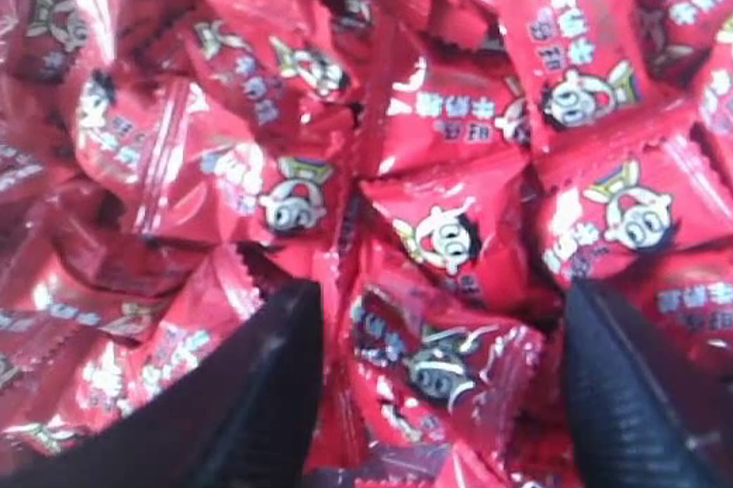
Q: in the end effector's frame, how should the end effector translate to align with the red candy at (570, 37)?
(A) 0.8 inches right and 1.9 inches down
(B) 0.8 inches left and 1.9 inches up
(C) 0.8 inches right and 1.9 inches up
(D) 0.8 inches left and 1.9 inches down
C
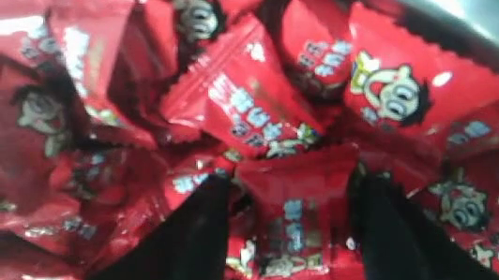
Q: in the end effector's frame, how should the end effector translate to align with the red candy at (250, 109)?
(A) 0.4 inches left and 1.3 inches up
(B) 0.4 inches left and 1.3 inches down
A
